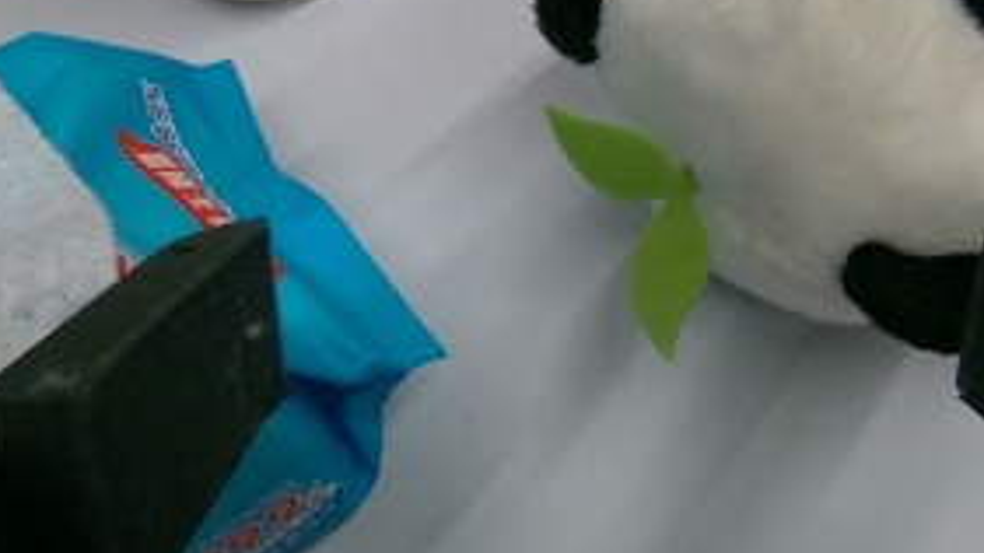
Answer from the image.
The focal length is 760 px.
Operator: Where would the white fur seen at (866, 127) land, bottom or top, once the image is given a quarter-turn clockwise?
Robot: bottom
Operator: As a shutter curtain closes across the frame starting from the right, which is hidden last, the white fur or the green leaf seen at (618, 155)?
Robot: the green leaf
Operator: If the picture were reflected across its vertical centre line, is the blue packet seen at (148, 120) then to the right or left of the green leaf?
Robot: right
